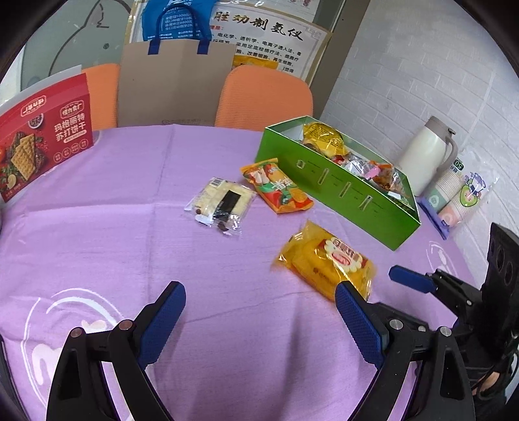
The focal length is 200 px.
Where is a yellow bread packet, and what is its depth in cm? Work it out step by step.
Location: (314, 253)
Edges: (314, 288), (345, 243)
Size in pixels = √((345 - 314)² + (288 - 243)²) = 55 px
True size ≈ 5.3 cm
Depth = focal length × true size / size in pixels = 200 × 5.3 / 55 = 19.3 cm
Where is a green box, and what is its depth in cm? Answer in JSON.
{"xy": [327, 181], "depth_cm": 27.4}
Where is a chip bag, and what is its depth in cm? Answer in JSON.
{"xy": [278, 190], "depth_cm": 25.4}
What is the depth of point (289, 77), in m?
0.57
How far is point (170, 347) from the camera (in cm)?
12.4
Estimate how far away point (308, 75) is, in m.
0.82
